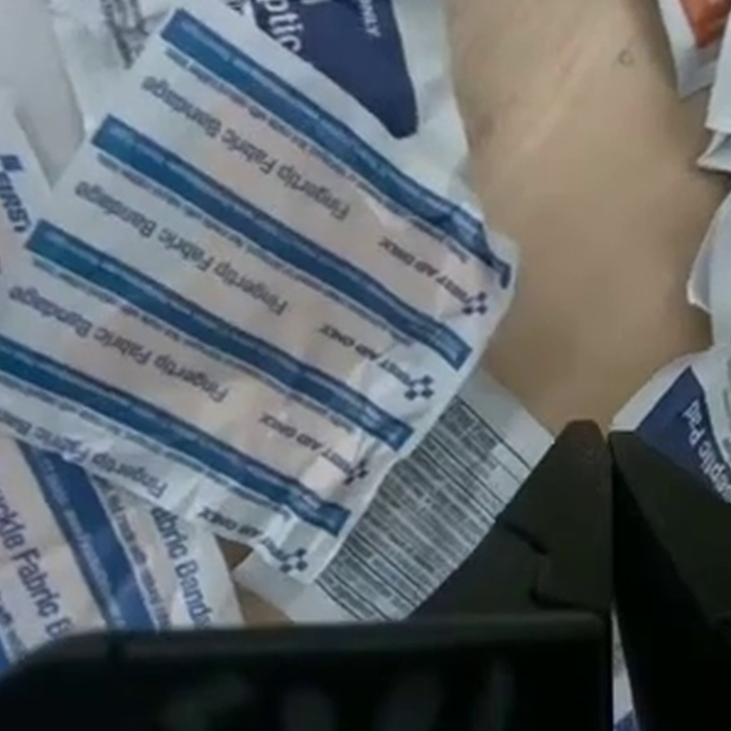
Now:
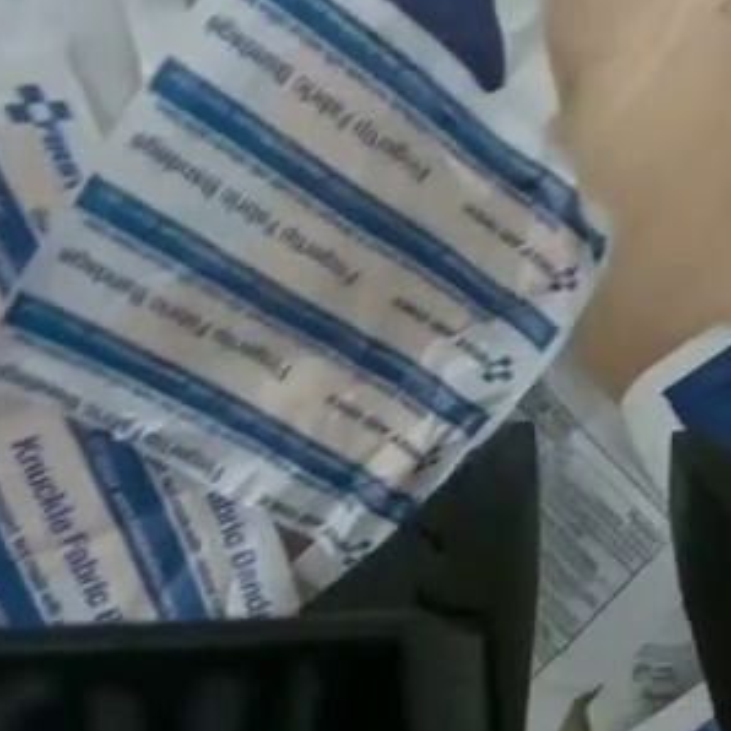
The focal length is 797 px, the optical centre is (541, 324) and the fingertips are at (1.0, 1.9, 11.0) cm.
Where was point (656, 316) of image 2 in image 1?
[568, 335]
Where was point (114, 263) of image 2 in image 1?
[60, 299]
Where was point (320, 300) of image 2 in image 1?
[252, 328]
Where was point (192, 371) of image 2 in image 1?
[136, 395]
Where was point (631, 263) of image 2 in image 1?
[538, 288]
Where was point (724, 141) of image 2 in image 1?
[628, 175]
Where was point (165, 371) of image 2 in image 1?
[110, 396]
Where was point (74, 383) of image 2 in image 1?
[25, 410]
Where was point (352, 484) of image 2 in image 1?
[287, 496]
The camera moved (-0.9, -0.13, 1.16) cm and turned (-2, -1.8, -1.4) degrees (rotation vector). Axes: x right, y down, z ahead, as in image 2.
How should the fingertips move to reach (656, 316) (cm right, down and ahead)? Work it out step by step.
In image 1: (568, 335)
Lens distortion: small
Corrected for the turn = (568, 335) rotated by (2, 1.8, 1.4) degrees = (593, 308)
Disparity in x = 593 − 656 = -63 px
Pixels from centre = 593 − 541 = 52 px
Depth = (focal length × move right − pixels from centre × move ahead) / disparity = (797 × (-0.9) − 52 × 1.16) / (-63) = (-717.3 − 60.32) / (-63) = -777.62 / (-63) = 12.3 cm
Right of the camera = (x − centre x) × depth / focal length = (656 − 541) × 12.3 / 797 = 1.8 cm
Down from the camera = (y − centre y) × depth / focal length = (316 − 324) × 12.3 / 797 = -0.1 cm
Offset = (right, down, depth) − fingertips = (1.8, -0.1, 12.3) − (1.0, 1.9, 11.0) = (0.8, -2.0, 1.3) cm
Between the fingers? no
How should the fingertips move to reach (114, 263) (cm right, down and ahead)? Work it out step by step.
In image 1: (60, 299)
Lens distortion: small, but the parallax is too slight for a reliable depth
Depth ≈ 9.6 cm
Right of the camera = (x − centre x) × depth / focal length = (114 − 541) × 9.6 / 797 = -5.1 cm
Down from the camera = (y − centre y) × depth / focal length = (263 − 324) × 9.6 / 797 = -0.7 cm
Offset = (right, down, depth) − fingertips = (-5.1, -0.7, 9.6) − (1.0, 1.9, 11.0) = (-6.1, -2.6, -1.4) cm
Between the fingers? no
